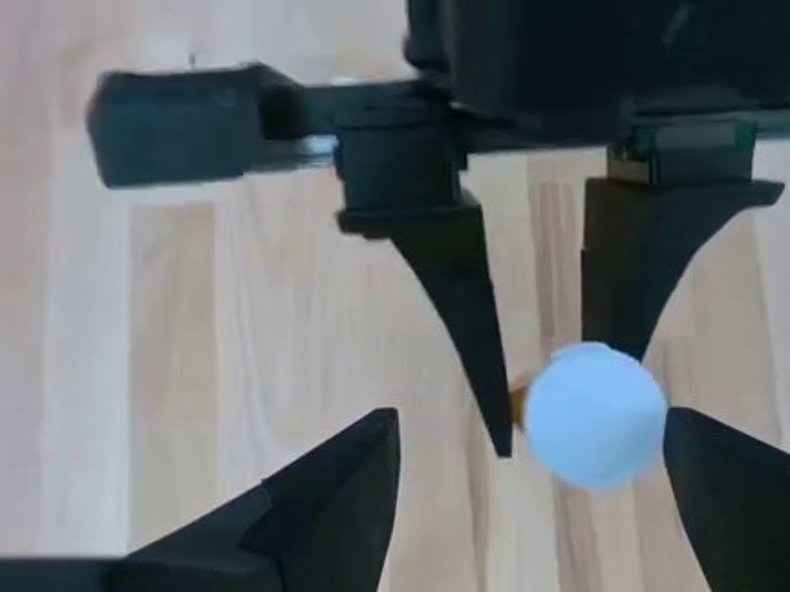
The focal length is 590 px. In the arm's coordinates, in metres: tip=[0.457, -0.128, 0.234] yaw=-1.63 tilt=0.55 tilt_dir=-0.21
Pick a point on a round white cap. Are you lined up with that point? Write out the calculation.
Round white cap: at (597, 408)
Where the gripper would land: (536, 437)
Gap right in the picture ≈ 0.012 m
Gap up in the picture ≈ 0.006 m
Picture right, in the arm's axes = (cos(yaw), sin(yaw)) = (cos(-1.63), sin(-1.63)) = (-0.059, -0.998)
Picture up, in the arm's axes = (-sin(yaw), cos(yaw)) = (0.998, -0.059)
Move = gap right × picture right + gap up × picture up = 0.012 × (-0.059, -0.998) + 0.006 × (0.998, -0.059) = (0.005, -0.012) m
Target = tip + move = (0.457, -0.128) + (0.005, -0.012) = (0.462, -0.140) m
Distance to move = √(0.005² + (-0.012)²) = 0.013 m
Lined up (within 0.02 m)? 0.013 < 0.02, so yes
